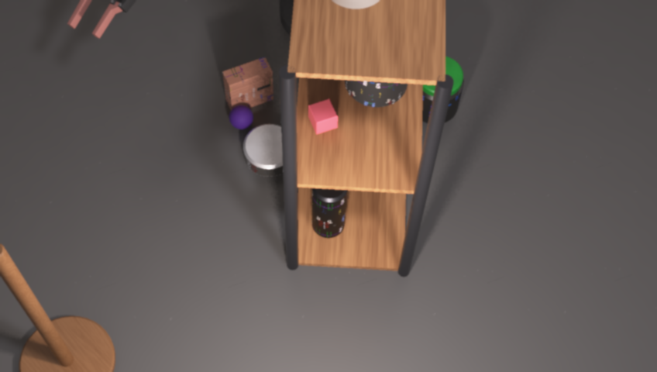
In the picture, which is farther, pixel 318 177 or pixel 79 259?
pixel 79 259

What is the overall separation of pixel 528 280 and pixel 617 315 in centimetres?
14.5

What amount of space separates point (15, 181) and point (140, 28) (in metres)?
0.356

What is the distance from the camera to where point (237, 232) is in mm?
1634

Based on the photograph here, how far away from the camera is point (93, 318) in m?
1.562

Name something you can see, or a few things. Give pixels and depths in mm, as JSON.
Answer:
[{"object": "ball", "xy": [241, 117], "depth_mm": 1690}, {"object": "box", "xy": [249, 84], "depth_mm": 1678}]

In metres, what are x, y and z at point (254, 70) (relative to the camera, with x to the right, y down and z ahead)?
(-0.121, -0.189, 1.673)

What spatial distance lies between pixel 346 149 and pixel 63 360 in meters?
0.518

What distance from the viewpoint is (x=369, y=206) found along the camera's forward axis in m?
1.650

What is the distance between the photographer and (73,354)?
1.520 meters

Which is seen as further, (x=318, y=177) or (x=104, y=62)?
(x=104, y=62)

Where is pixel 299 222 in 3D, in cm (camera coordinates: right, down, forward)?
(-4.6, 5.8, 163.5)

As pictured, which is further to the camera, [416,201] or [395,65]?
[416,201]

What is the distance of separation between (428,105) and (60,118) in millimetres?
619

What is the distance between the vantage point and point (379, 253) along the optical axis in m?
1.612

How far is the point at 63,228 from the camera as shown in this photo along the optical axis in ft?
5.350

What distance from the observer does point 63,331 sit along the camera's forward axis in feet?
5.040

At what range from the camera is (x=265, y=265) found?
1608 millimetres
